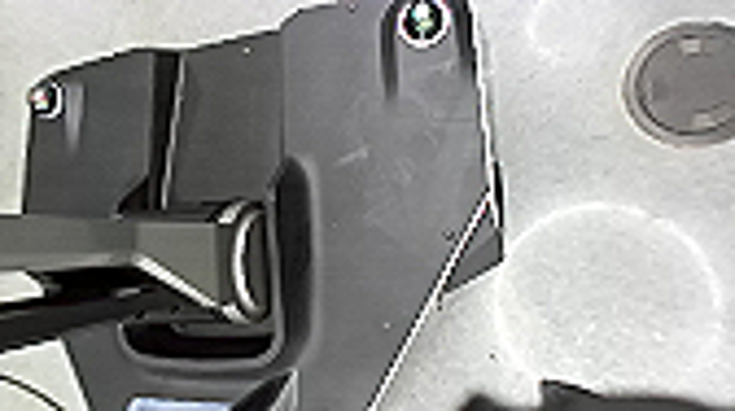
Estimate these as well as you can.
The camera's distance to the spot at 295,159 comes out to 44.7 centimeters.
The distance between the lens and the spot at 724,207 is 60.0 centimeters.
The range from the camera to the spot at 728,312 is 60.3 centimeters.
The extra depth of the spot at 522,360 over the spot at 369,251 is 24.3 centimeters.
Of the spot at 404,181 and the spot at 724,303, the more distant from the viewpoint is the spot at 724,303.
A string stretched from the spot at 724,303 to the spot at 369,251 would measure 58.8 centimeters.
